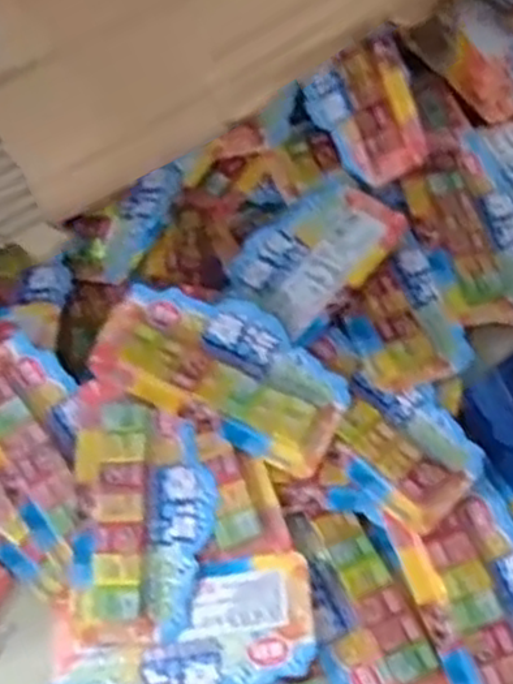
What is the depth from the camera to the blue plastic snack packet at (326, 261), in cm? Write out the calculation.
Opposite edges: (368, 194), (261, 310)
True size parallel to the image plane ≈ 10.2 cm
Apparent size = sqrt((368 - 261)^2 + (310 - 194)^2) = 158 px
Focal length ≈ 860 px
Distance = focal length * true size / apparent size = 860 * 10.2 / 158 = 55.5 cm
